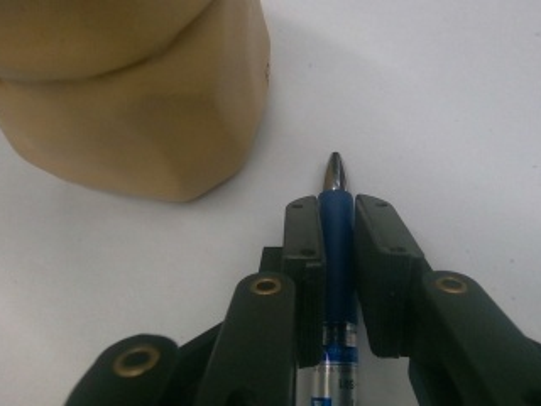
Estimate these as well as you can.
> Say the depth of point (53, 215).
The depth is 4.8 inches.
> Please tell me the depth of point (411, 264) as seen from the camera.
That's 2.7 inches.
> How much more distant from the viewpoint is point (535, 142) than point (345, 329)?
Around 1.6 inches deeper.
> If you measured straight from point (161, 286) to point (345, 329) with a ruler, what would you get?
About 2.2 inches.
